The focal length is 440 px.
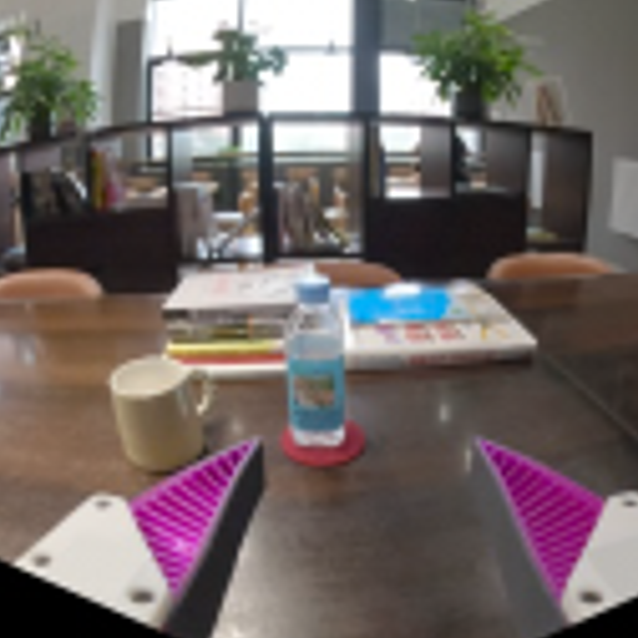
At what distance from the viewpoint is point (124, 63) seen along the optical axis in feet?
16.264

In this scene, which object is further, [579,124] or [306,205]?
[579,124]

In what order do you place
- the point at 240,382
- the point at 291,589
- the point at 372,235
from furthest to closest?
the point at 372,235 → the point at 240,382 → the point at 291,589

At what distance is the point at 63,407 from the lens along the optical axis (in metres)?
0.499

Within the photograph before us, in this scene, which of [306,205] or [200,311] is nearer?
[200,311]

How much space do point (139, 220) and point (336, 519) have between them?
1.538m

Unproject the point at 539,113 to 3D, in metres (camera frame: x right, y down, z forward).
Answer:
(1.028, -0.953, 1.737)

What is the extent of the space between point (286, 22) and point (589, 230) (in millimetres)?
4772

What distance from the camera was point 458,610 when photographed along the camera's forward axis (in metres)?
0.247

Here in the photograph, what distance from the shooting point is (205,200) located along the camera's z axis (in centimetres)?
175.7

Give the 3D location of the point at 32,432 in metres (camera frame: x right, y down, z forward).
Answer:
(-0.350, 0.147, 0.440)

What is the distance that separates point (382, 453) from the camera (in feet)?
1.416

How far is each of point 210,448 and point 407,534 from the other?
0.722ft

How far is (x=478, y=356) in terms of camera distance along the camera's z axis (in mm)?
589

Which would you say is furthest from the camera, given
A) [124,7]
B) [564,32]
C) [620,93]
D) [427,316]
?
[124,7]

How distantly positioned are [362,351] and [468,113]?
1.550m

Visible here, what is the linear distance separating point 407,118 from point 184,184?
93.4 centimetres

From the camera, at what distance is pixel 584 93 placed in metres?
3.663

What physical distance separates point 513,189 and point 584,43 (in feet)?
11.451

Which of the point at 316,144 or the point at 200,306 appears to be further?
the point at 316,144

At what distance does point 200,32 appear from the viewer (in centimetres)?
504.6

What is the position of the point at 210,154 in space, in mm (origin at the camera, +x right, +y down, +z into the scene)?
(-1437, -2071, 5303)

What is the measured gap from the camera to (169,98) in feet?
17.456
